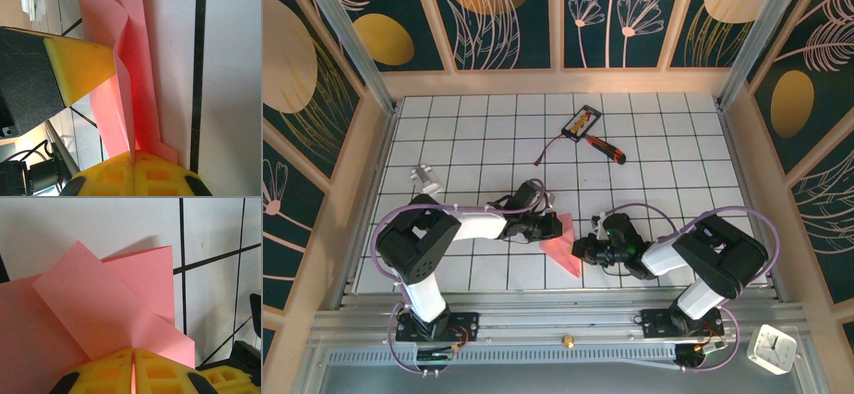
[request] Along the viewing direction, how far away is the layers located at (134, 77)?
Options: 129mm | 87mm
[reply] 87mm
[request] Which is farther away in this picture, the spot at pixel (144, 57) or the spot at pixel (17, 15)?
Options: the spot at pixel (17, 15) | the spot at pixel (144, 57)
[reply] the spot at pixel (17, 15)
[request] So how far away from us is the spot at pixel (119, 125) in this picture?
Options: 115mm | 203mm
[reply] 115mm
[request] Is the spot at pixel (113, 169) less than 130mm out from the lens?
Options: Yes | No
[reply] Yes
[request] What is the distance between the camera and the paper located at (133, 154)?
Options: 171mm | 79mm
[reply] 79mm
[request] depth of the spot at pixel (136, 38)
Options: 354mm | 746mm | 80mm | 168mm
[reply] 80mm
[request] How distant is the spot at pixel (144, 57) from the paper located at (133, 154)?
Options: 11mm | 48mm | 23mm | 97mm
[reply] 48mm
